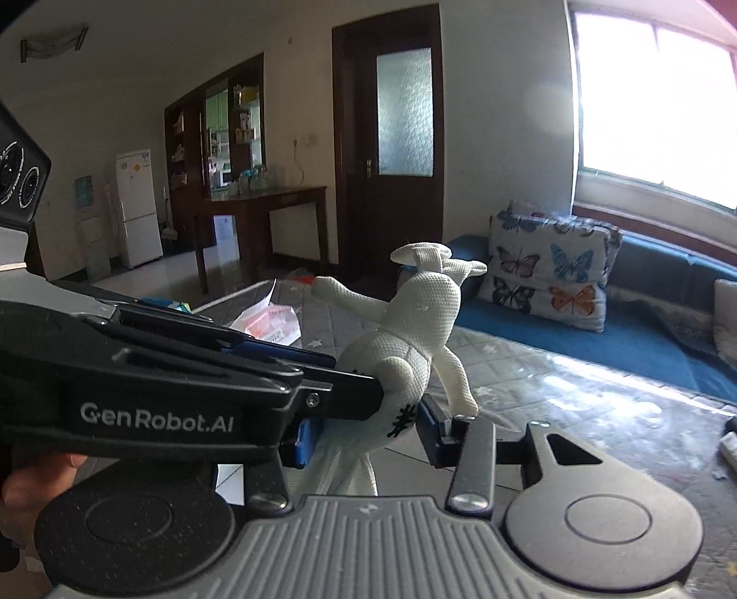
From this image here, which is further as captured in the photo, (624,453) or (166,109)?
(166,109)

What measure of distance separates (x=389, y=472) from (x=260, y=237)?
298.7 centimetres

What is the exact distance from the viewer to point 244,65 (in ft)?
7.885

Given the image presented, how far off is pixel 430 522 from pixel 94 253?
4622mm

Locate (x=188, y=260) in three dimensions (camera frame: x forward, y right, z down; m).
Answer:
(3.517, -2.061, -0.679)

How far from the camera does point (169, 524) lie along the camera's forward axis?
0.146 feet

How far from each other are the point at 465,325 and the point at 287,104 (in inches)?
91.75

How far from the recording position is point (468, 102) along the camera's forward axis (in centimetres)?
163.0

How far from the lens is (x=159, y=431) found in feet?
0.190

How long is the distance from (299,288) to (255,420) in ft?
2.414

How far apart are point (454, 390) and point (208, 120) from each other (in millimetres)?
4482

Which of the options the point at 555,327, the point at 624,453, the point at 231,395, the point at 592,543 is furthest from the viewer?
the point at 555,327

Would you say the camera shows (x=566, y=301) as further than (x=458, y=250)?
No

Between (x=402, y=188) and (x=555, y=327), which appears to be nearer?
(x=555, y=327)

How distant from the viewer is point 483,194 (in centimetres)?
180.5

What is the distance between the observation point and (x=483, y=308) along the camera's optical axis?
4.652 feet

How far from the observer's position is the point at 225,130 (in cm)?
338.0

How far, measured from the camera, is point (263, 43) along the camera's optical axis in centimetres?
221.5

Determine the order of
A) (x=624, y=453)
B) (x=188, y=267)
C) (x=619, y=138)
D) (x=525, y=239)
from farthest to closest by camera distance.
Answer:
(x=188, y=267), (x=619, y=138), (x=525, y=239), (x=624, y=453)

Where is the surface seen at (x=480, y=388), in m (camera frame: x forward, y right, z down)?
(0.446, 0.154, 0.094)

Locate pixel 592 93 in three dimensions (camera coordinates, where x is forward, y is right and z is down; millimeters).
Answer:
(1667, 1625, -1641)

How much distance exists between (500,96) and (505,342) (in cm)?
168.6

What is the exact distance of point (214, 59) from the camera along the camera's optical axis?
2567 millimetres
